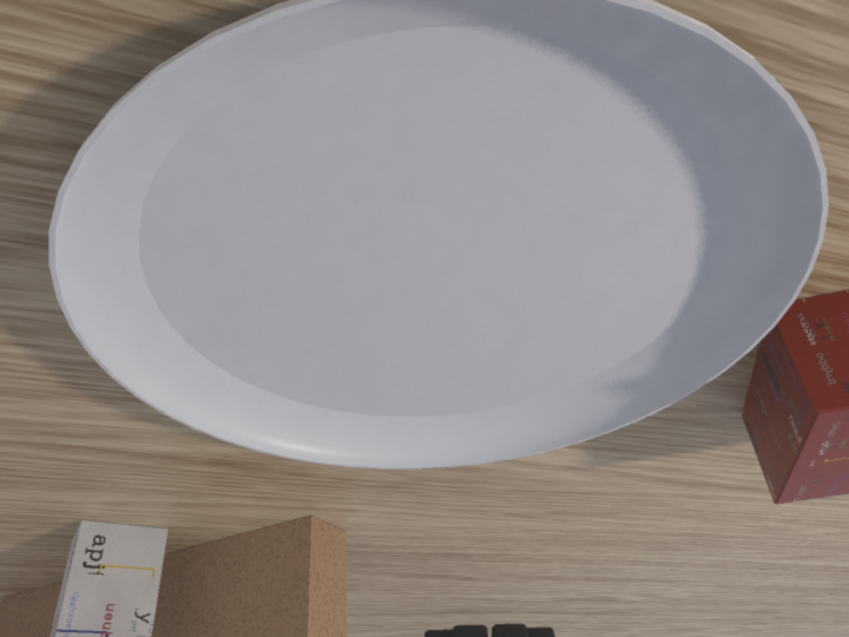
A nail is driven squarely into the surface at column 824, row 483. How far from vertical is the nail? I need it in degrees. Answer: 0
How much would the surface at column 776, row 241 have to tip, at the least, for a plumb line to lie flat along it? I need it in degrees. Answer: 54
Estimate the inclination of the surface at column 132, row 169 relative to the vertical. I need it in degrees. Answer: 63
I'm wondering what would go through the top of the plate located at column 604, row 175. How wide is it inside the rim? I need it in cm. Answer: 19.9
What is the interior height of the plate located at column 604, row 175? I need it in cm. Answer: 1.5
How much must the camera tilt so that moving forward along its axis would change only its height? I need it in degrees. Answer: 55
